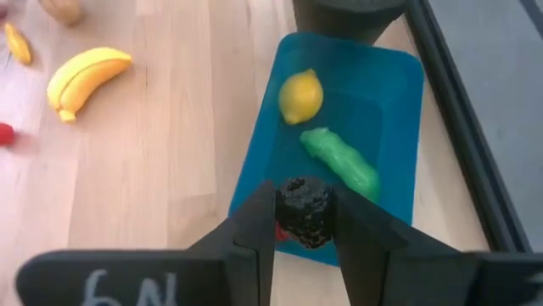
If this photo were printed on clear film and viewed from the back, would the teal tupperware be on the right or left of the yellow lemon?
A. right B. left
B
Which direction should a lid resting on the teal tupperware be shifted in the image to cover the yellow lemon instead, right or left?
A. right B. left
B
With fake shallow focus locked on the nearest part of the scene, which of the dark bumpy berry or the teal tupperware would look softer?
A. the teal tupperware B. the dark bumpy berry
A
